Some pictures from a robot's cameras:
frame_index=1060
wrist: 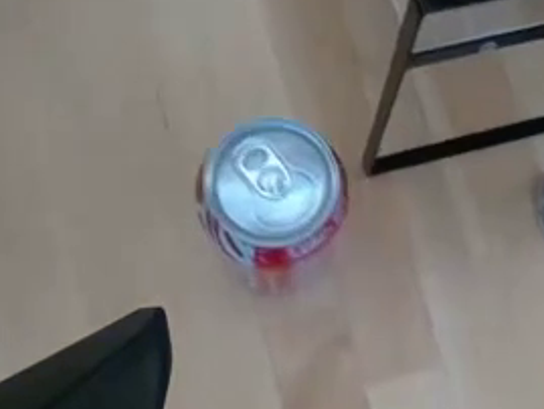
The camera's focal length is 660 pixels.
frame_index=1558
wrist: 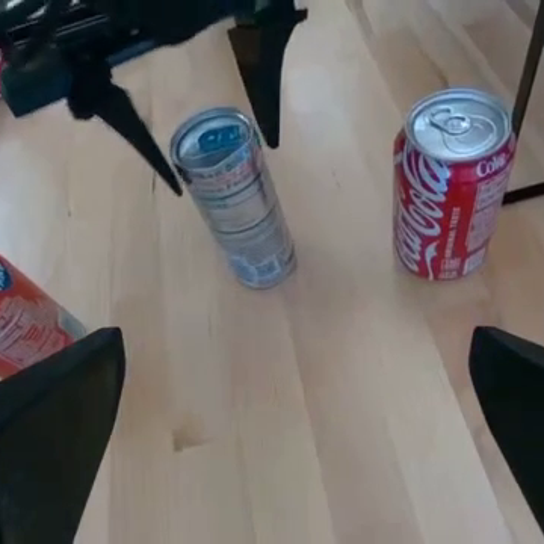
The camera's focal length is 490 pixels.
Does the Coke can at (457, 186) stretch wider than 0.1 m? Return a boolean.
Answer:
false
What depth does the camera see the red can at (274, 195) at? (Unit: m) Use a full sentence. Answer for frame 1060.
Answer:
The red can at (274, 195) appears at a camera distance of 0.265 m.
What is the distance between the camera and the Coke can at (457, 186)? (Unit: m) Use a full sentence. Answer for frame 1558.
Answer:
The Coke can at (457, 186) has a depth from the camera of 0.261 m.
